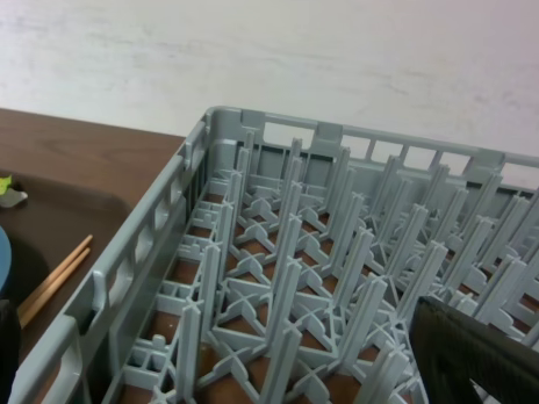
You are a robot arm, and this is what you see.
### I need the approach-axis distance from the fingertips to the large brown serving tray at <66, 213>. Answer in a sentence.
Along where the gripper points, the separation between its tips and the large brown serving tray at <66, 213> is 292 mm.

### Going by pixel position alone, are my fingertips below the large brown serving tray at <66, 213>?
Yes.

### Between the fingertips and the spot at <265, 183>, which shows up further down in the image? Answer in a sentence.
In the image, the fingertips appear further down.

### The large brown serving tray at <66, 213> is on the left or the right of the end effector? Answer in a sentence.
Measured against the claw, the large brown serving tray at <66, 213> lies left.

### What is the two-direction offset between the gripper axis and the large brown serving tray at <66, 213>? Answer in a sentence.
Aligning the claw with the large brown serving tray at <66, 213> in the end effector's frame takes 169 mm to the left and 119 mm down.

